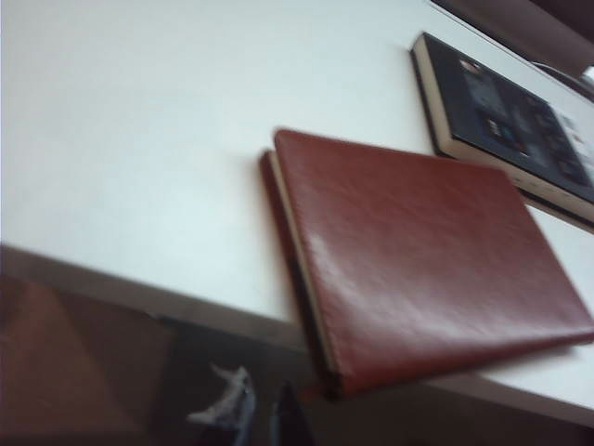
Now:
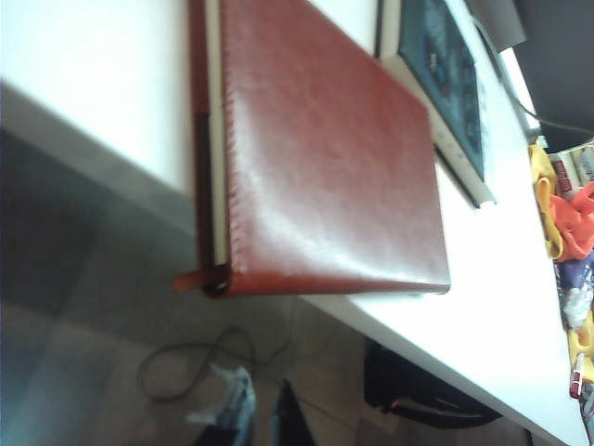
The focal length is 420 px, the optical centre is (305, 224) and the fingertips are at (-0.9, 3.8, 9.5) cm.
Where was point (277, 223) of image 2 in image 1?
[371, 324]
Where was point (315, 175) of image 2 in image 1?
[397, 272]
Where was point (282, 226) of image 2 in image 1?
[377, 325]
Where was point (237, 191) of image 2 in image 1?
[328, 308]
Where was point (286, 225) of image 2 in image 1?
[380, 323]
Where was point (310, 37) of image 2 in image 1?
[360, 168]
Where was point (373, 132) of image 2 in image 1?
[446, 215]
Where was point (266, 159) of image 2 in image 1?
[349, 275]
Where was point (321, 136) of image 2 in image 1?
[394, 239]
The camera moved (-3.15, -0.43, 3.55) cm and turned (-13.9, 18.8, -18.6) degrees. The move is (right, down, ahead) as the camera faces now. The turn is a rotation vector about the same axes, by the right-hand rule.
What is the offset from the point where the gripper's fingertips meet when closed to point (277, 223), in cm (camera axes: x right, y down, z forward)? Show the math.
Match in image 1: (371, 324)
Lens distortion: small
Without the rotation = (371, 324) rotated by (13.9, -18.8, 18.6) degrees = (215, 215)
Disparity in x = 215 - 277 = -62 px
Pixels from centre = 215 - 305 = -90 px
Depth = (focal length * move right - pixels from centre * move ahead) / disparity = (420 * (-3.15) - (-90) * 3.55) / (-62) = (-1323 - (-319.5)) / (-62) = -1003.5 / (-62) = 16.2 cm
Right of the camera = (x - centre x) * depth / focal length = (277 - 305) * 16.2 / 420 = -1.1 cm
Down from the camera = (y - centre y) * depth / focal length = (223 - 224) * 16.2 / 420 = 0.0 cm
Offset = (right, down, depth) - fingertips = (-1.1, 0.0, 16.2) - (-0.9, 3.8, 9.5) = (-0.2, -3.8, 6.7) cm
Would closing now pinch that exact spot? no
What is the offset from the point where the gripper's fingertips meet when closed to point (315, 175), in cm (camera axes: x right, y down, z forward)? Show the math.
Match in image 1: (397, 272)
Lens distortion: small
Without the rotation = (397, 272) rotated by (13.9, -18.8, 18.6) degrees = (256, 175)
Disparity in x = 256 - 315 = -59 px
Pixels from centre = 256 - 305 = -49 px
Depth = (focal length * move right - pixels from centre * move ahead) / disparity = (420 * (-3.15) - (-49) * 3.55) / (-59) = (-1323 - (-173.95)) / (-59) = -1149.05 / (-59) = 19.5 cm
Right of the camera = (x - centre x) * depth / focal length = (315 - 305) * 19.5 / 420 = 0.5 cm
Down from the camera = (y - centre y) * depth / focal length = (175 - 224) * 19.5 / 420 = -2.3 cm
Offset = (right, down, depth) - fingertips = (0.5, -2.3, 19.5) - (-0.9, 3.8, 9.5) = (1.4, -6.1, 10.0) cm
Would closing now pinch that exact spot? no
